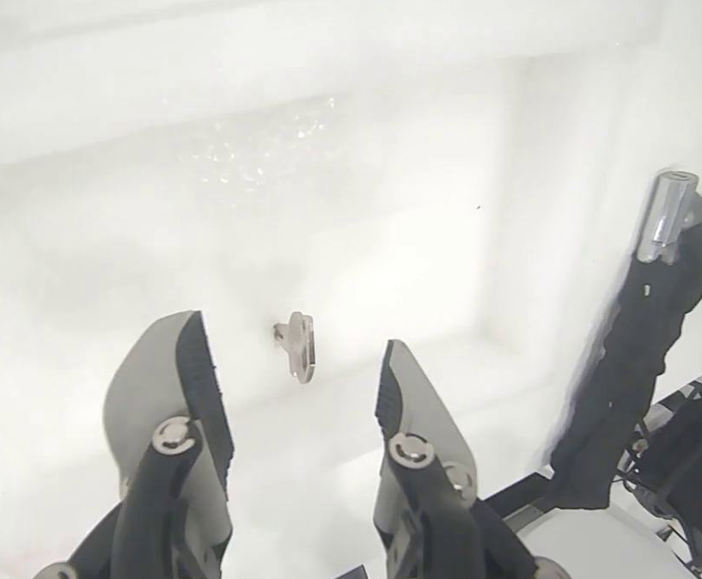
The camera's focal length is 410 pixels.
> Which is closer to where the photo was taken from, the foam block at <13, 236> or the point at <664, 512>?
The foam block at <13, 236> is nearer.
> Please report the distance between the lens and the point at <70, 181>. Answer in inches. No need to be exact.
Around 5 inches.
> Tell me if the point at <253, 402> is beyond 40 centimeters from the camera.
nope
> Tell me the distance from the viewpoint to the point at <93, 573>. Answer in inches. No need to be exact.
I'd say 2 inches.
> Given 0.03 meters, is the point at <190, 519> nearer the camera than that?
nope
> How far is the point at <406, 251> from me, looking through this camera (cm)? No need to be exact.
20 centimeters or so.
